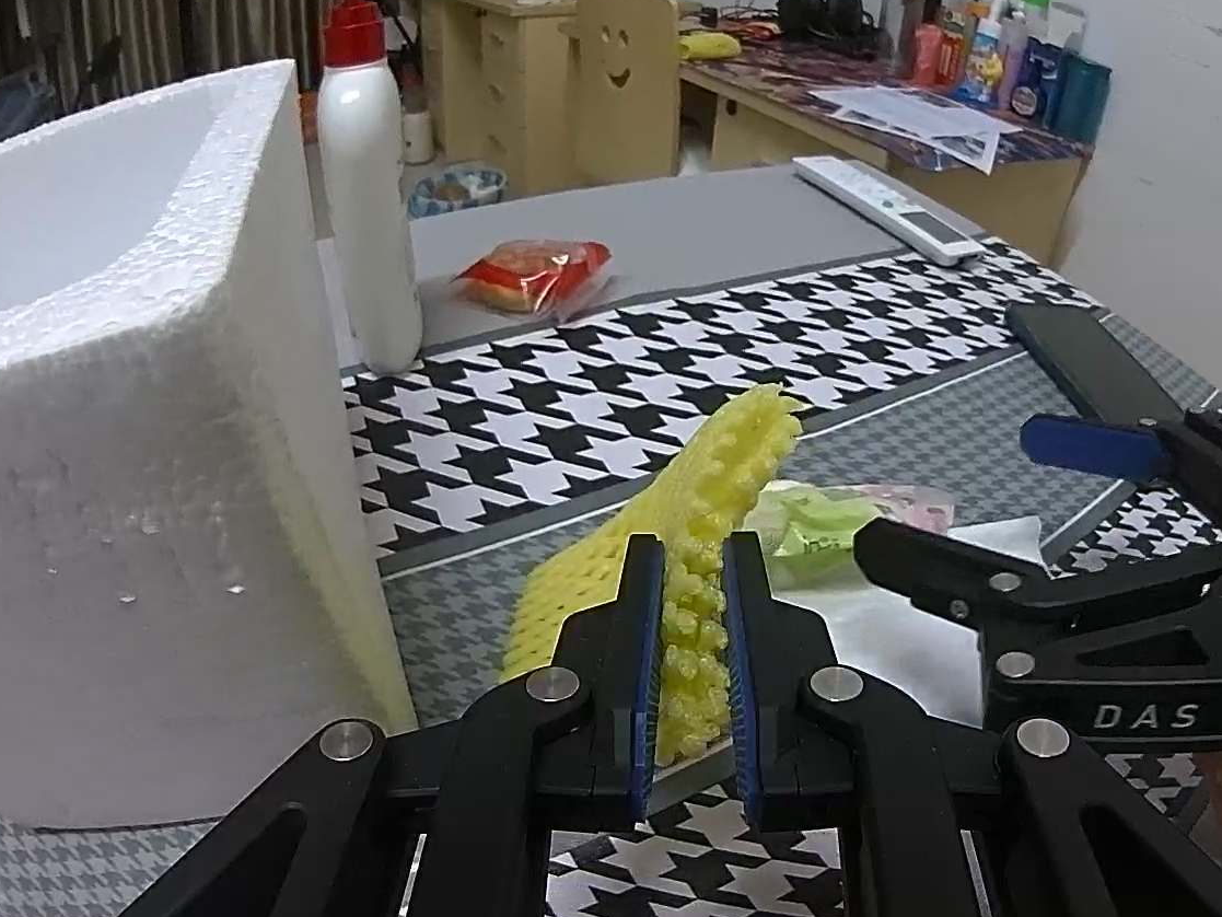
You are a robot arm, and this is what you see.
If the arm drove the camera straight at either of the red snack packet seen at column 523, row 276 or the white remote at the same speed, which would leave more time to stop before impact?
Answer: the white remote
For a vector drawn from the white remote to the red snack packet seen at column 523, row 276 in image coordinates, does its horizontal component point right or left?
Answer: left
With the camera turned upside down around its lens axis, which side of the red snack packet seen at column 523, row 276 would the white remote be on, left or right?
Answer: left
